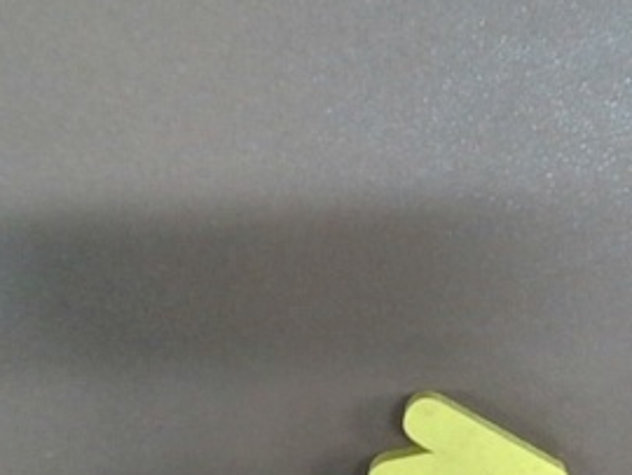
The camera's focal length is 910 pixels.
Can you tell how far the point at 459,253 is from the camera, in mm? Roughly is fine.
The point at 459,253 sits about 160 millimetres away.
Please give distance of the point at 459,253 from the point at 158,307. In mm, please. Roughly is fine.
About 55 millimetres, straight-line.
How far does the camera sit from the point at 104,3, in mm? Roughly is fine.
Depth: 165 millimetres.
How much distance separates the camera from the point at 270,342, in mm? Roughly is fine.
About 165 millimetres from the camera.
Check: the point at 443,106 nearer than 130 millimetres to camera? Answer yes or no.
no
What is the distance between the camera and the point at 361,197, in mm? Roughly is fine.
Depth: 161 millimetres.
From where this photo was taken, how far away is the point at 251,211, in mm? Roughly is fine.
It's roughly 164 millimetres from the lens.
